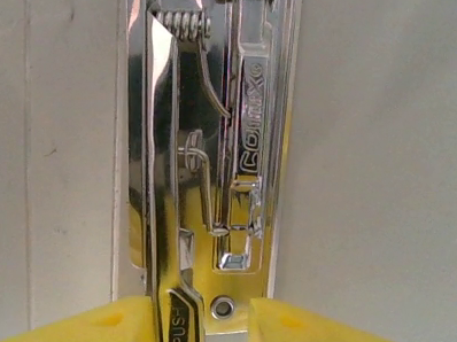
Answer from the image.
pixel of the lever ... (175, 251)
